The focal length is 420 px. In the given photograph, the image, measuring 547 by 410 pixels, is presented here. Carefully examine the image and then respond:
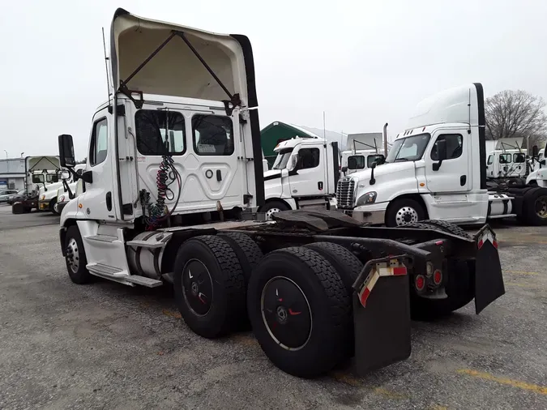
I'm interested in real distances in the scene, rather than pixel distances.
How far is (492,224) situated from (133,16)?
39.2ft

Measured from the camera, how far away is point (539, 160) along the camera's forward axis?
1302cm

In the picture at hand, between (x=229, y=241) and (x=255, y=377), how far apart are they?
1387mm

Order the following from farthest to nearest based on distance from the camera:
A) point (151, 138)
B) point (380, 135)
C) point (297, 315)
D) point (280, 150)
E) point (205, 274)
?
point (380, 135) > point (280, 150) > point (151, 138) > point (205, 274) > point (297, 315)

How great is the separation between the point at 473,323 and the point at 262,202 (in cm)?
334

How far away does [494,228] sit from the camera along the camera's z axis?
11.9 m

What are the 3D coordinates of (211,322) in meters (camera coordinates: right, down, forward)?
(-0.60, 1.13, 4.01)

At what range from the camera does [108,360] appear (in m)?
3.73

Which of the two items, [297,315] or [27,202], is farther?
[27,202]

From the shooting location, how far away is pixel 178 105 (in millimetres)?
5656

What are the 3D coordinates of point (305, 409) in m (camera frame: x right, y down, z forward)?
(0.22, 1.37, 2.79)

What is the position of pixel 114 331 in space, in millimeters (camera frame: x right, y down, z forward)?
(-1702, 1359, 4480)

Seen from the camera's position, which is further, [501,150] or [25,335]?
[501,150]

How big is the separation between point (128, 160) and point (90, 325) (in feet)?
6.60

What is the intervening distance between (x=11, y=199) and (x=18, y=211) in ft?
52.6

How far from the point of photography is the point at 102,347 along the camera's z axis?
4062 millimetres

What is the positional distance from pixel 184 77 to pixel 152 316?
3578mm

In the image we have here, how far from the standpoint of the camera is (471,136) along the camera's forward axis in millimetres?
9773

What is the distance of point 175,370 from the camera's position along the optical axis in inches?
137

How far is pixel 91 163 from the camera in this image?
6.03 meters

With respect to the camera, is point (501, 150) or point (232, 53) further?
point (501, 150)

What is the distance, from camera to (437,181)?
9.63 meters

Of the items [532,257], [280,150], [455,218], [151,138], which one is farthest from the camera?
[280,150]
